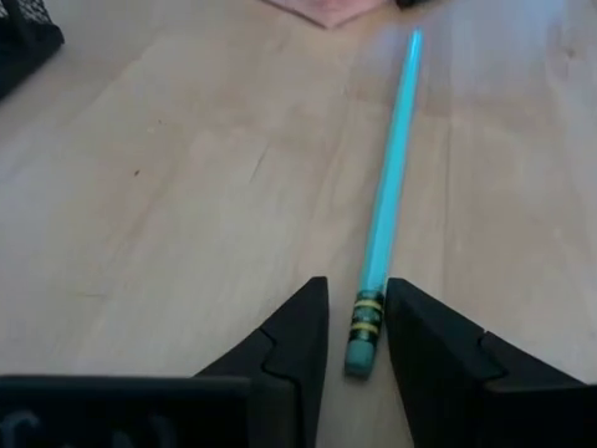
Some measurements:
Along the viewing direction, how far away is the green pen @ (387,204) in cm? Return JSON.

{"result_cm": 10.9}

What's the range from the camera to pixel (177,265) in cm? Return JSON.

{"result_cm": 9.9}

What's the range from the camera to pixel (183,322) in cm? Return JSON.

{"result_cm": 9.0}

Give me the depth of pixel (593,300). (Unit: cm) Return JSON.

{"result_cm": 9.8}

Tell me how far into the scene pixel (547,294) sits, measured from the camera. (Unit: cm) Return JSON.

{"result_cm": 9.9}

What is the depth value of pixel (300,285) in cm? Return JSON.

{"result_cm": 9.8}

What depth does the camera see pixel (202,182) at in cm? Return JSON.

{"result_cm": 11.6}

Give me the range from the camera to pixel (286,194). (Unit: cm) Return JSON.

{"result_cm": 11.5}

